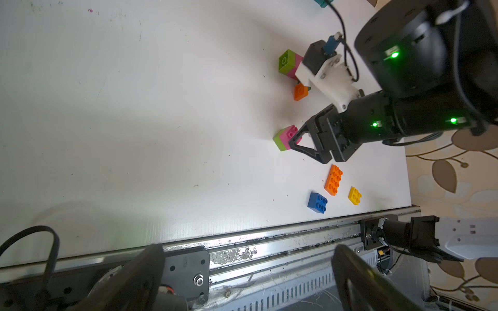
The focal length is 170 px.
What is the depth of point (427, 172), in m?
0.644
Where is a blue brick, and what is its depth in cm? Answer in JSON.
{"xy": [317, 202], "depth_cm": 36.3}
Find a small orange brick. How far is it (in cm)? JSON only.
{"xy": [332, 180], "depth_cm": 40.5}
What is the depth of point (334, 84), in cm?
24.1
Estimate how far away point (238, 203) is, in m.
0.294
